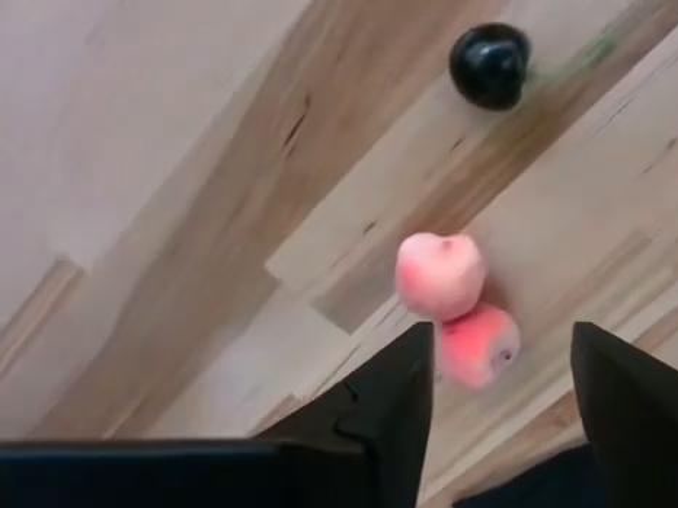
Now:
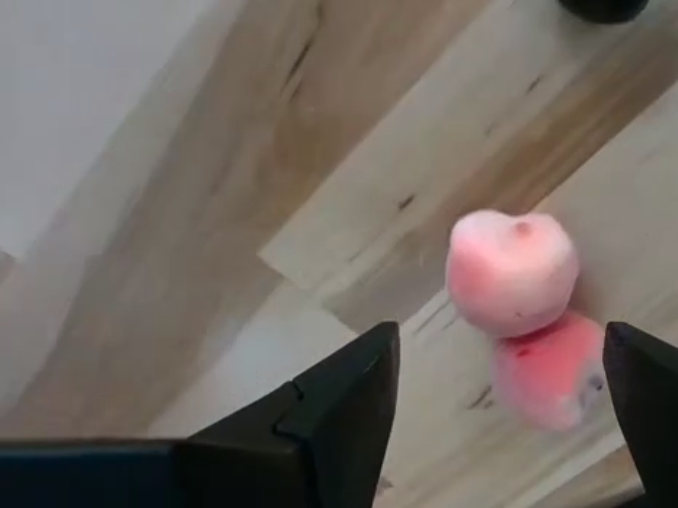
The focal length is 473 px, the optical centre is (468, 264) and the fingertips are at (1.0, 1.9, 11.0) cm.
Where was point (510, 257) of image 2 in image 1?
[438, 265]
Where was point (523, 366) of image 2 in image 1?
[451, 341]
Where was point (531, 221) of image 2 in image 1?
[453, 239]
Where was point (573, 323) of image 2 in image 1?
[486, 311]
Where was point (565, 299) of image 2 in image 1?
[476, 293]
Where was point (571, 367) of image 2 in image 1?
[484, 342]
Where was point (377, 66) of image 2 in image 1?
[347, 134]
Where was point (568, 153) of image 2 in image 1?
[484, 190]
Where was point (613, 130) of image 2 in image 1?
[514, 174]
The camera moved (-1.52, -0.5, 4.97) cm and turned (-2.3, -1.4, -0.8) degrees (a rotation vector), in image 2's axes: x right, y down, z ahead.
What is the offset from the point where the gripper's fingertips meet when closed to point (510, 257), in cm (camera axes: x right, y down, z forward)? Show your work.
Match in image 1: (438, 265)
Lens distortion: small
With the camera's turn undone = (438, 265) rotated by (2.3, 1.4, 0.8) degrees = (450, 246)
Shift in x = 450 - 510 = -60 px
Pixels from centre = 450 - 468 = -18 px
Depth = (focal length * move right - pixels from centre * move ahead) / shift = (473 * (-1.52) - (-18) * 4.97) / (-60) = (-718.96 - (-89.46)) / (-60) = -629.5 / (-60) = 10.5 cm
Right of the camera = (x - centre x) * depth / focal length = (510 - 468) * 10.5 / 473 = 0.9 cm
Down from the camera = (y - centre y) * depth / focal length = (257 - 264) * 10.5 / 473 = -0.2 cm
From the fingertips = (right, down, depth) - fingertips = (0.9, -0.2, 10.5) - (1.0, 1.9, 11.0) = (-0.1, -2.1, -0.5) cm
Would closing now pinch that exact spot? no
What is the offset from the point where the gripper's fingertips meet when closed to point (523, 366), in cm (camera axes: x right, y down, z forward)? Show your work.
Match in image 1: (451, 341)
Lens distortion: small
With the camera's turn undone = (451, 341) rotated by (2.3, 1.4, 0.8) degrees = (462, 321)
Shift in x = 462 - 523 = -61 px
Pixels from centre = 462 - 468 = -6 px
Depth = (focal length * move right - pixels from centre * move ahead) / shift = (473 * (-1.52) - (-6) * 4.97) / (-61) = (-718.96 - (-29.82)) / (-61) = -689.14 / (-61) = 11.3 cm
Right of the camera = (x - centre x) * depth / focal length = (523 - 468) * 11.3 / 473 = 1.3 cm
Down from the camera = (y - centre y) * depth / focal length = (366 - 264) * 11.3 / 473 = 2.4 cm
From the fingertips = (right, down, depth) - fingertips = (1.3, 2.4, 11.3) - (1.0, 1.9, 11.0) = (0.3, 0.5, 0.3) cm
Would closing now pinch that exact spot? yes
